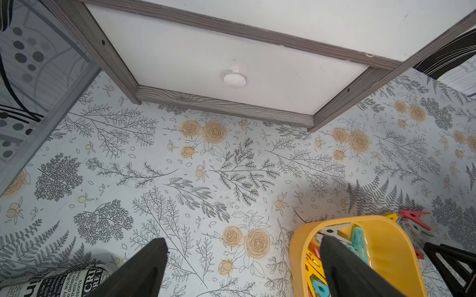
In 3D, how far are the fingertips from the box @ (296, 246), in centimeters? Number only.
18
